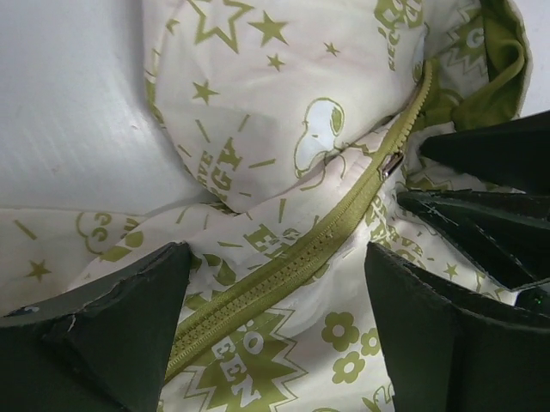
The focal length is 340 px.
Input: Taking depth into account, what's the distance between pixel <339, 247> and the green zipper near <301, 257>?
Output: ~19mm
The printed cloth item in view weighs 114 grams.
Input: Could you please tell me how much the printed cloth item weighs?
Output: 114 grams
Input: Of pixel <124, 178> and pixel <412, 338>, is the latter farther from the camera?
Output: No
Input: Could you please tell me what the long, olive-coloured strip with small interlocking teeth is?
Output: It is a zipper.
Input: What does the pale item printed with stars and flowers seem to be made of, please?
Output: Fabric
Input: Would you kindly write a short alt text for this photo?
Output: Dark gripper fingers reach over a crumpled, pale printed cloth item with an olive zipper on a light surface.
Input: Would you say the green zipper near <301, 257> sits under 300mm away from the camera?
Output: Yes
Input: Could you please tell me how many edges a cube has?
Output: 12 edges
